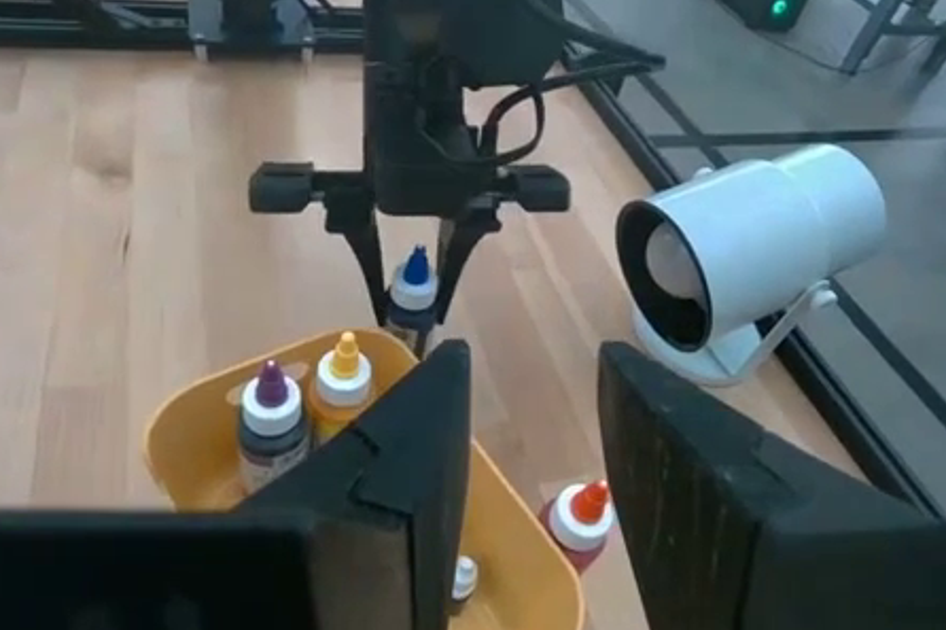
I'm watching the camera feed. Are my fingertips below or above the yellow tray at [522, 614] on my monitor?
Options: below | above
above
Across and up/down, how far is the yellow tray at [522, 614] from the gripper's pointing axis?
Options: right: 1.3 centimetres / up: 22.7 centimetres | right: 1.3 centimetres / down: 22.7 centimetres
right: 1.3 centimetres / down: 22.7 centimetres
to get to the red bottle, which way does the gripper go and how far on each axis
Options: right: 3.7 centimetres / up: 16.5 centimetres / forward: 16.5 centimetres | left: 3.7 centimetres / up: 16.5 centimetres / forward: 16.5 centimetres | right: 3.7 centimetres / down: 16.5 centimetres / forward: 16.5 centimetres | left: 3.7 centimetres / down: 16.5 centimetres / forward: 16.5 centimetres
right: 3.7 centimetres / down: 16.5 centimetres / forward: 16.5 centimetres
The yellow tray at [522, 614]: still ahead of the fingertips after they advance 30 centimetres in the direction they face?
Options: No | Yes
No
